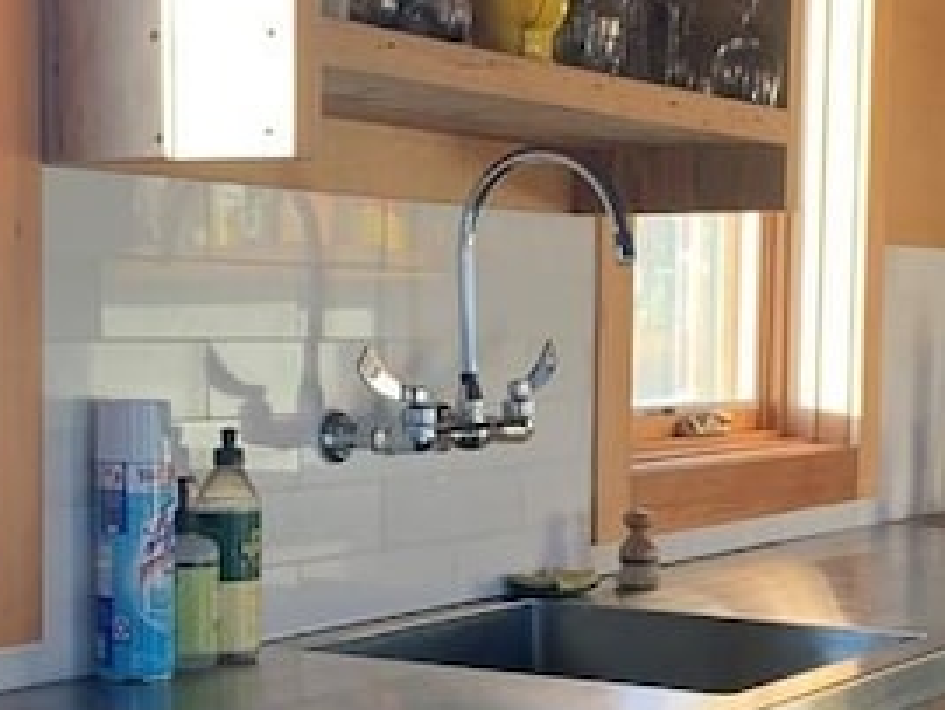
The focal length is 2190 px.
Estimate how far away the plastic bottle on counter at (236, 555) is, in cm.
211.3
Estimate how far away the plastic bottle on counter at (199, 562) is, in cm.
207.8
